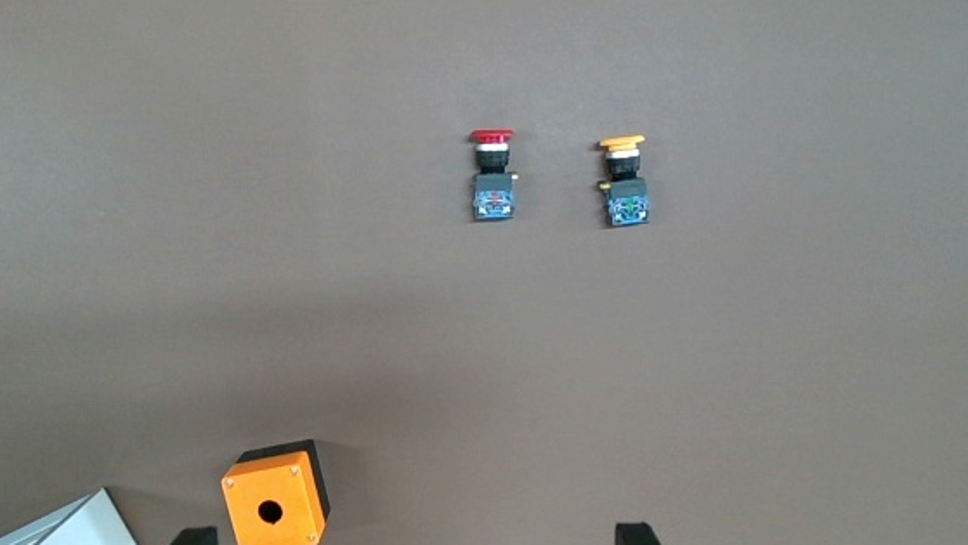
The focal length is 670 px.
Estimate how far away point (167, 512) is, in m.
0.656
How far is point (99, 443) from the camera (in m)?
0.645
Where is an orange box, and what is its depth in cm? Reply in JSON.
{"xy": [274, 490], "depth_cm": 58.8}
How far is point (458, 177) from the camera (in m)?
0.612
